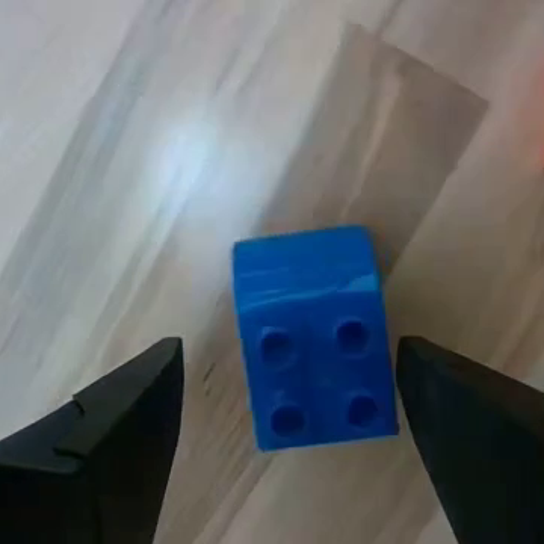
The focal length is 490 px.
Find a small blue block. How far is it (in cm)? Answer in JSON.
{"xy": [306, 272], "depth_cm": 10.7}
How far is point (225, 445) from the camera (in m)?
0.130
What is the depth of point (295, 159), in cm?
12.3
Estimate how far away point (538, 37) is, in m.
0.117
